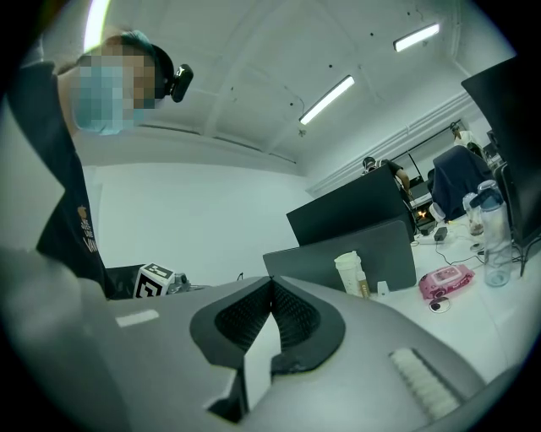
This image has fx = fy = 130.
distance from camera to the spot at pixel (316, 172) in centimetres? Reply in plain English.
The distance between the lens and the spot at pixel (316, 172) is 329cm.
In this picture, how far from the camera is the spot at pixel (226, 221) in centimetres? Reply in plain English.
Seen from the camera, the spot at pixel (226, 221) lies at a depth of 170cm.
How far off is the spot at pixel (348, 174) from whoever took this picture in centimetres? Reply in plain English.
The spot at pixel (348, 174) is at a depth of 265cm.
